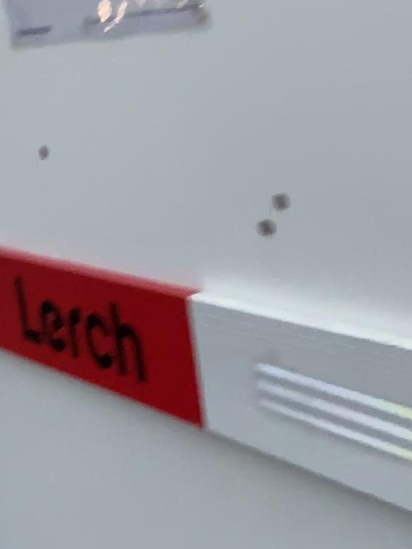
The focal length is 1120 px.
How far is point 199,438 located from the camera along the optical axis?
1.24 m

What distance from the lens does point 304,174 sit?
1.00 m

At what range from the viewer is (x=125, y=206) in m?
1.27

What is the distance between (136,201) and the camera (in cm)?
124

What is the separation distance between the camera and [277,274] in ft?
3.53

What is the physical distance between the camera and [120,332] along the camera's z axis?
52.1 inches

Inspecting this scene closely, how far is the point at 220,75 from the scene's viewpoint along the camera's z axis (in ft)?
3.49

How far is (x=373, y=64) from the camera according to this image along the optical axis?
0.91 metres

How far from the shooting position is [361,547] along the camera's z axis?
109 cm
